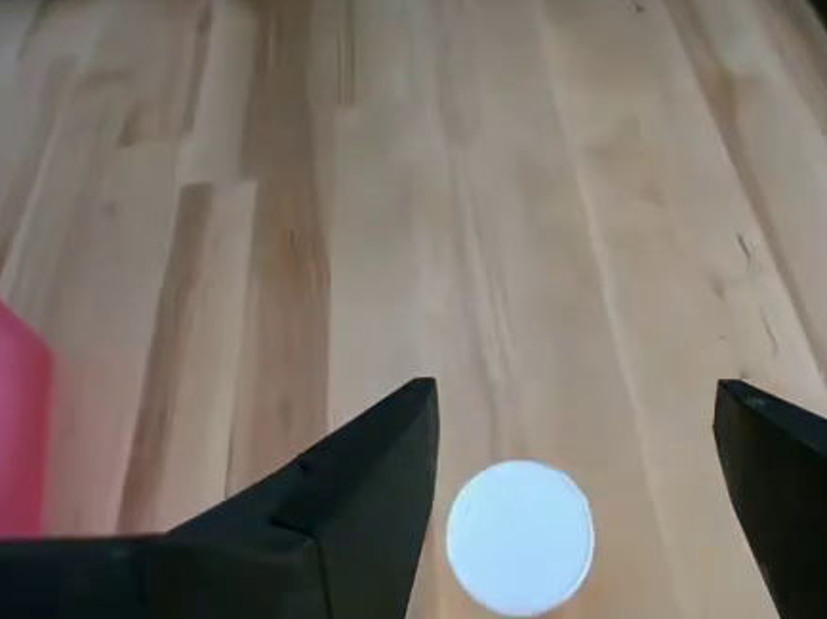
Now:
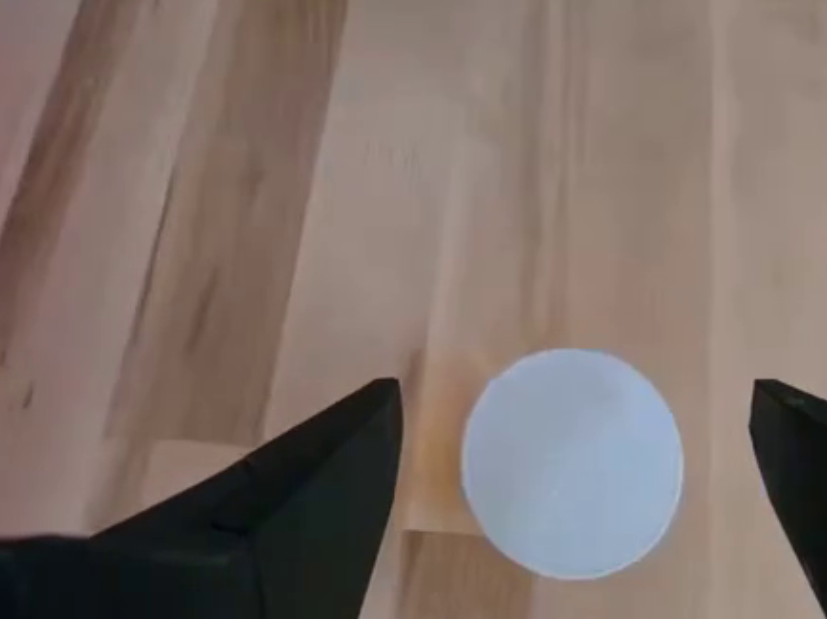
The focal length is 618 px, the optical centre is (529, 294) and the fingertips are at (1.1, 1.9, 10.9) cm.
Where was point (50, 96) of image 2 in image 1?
[143, 390]
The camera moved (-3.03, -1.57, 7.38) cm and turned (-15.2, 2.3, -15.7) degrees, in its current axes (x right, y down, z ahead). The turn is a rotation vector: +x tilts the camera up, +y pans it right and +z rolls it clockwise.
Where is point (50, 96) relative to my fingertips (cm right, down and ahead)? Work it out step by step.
Same point in image 1: (143, 390)
Lens distortion: small
Without the rotation = (143, 390) rotated by (15.2, -2.3, 15.7) degrees = (111, 111)
Disparity in x = 111 − 50 = 61 px
Pixels from centre = 111 − 529 = -418 px
Depth = (focal length × move right − pixels from centre × move ahead) ÷ disparity = (618 × (-3.03) − (-418) × 7.38) ÷ 61 = (-1872.54 − (-3084.84)) ÷ 61 = 1212.3 ÷ 61 = 19.9 cm
Right of the camera ≈ -15.7 cm
Down from the camera ≈ -6.4 cm
From the fingertips = (right, down, depth) − fingertips = (-15.7, -6.4, 19.9) − (1.1, 1.9, 10.9) = (-16.8, -8.3, 9.0) cm
Is that point where the fingertips would close? no
